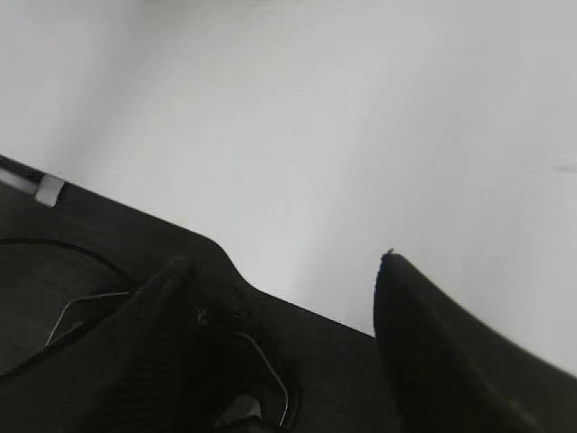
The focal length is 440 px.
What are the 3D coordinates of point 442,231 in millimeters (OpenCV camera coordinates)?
(111, 23, 325)

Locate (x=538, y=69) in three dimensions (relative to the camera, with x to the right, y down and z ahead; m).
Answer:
(0.192, -0.102, 0.346)

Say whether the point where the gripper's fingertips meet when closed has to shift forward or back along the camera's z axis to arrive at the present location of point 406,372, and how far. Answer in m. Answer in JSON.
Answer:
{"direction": "back", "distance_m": 0.024}

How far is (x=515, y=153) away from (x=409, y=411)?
0.288 m

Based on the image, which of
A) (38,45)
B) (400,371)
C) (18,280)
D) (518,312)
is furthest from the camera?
(18,280)

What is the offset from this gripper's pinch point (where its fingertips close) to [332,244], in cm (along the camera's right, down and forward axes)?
(3.3, 0.8, 21.2)

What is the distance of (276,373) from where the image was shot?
1096 millimetres

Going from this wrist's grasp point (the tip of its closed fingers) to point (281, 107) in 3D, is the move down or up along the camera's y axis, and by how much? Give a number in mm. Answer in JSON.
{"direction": "up", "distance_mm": 103}

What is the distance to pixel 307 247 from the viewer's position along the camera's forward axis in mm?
336

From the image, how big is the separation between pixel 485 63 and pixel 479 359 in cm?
33.4

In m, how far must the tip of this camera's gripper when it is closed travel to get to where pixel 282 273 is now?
0.214

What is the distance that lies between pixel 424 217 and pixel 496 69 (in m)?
0.133

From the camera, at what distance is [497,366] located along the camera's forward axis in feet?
0.231

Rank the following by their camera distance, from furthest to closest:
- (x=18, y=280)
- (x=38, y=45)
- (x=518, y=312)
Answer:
(x=18, y=280), (x=38, y=45), (x=518, y=312)

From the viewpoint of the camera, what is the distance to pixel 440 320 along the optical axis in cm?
8.5

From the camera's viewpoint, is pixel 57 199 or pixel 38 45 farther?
pixel 57 199

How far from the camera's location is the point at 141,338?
81mm

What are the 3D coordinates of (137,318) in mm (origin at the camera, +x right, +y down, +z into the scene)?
(-30, 23, 87)

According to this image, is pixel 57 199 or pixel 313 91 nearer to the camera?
pixel 313 91

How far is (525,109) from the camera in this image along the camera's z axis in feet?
1.115

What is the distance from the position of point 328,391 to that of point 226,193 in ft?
2.923

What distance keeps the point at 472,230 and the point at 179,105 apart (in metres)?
0.260

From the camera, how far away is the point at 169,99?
38.9 cm

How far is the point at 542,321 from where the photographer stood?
0.302 meters

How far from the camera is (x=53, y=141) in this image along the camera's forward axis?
0.395 m

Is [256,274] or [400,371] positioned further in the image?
[256,274]

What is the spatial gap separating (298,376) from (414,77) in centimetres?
92.7
